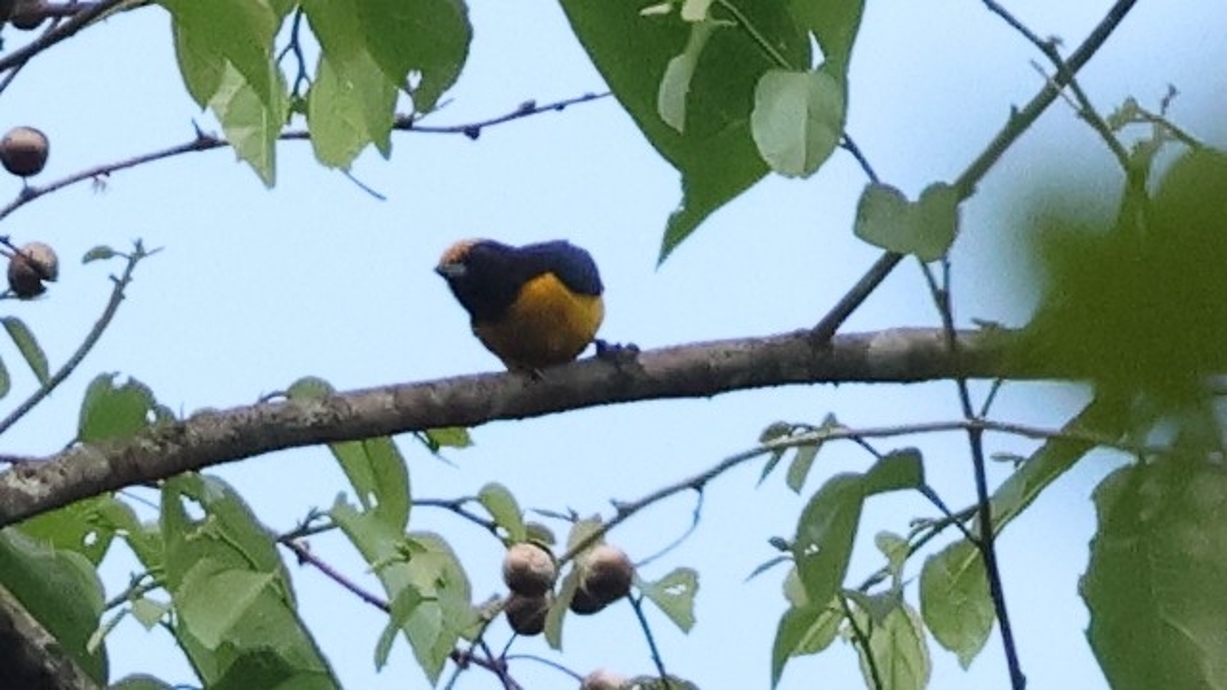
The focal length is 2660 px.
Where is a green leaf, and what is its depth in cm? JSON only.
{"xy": [415, 585], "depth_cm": 90.0}
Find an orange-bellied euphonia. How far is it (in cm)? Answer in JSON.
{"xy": [526, 298], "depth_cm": 112.4}
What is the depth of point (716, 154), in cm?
72.7
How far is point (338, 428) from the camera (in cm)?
83.5
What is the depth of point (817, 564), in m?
0.757
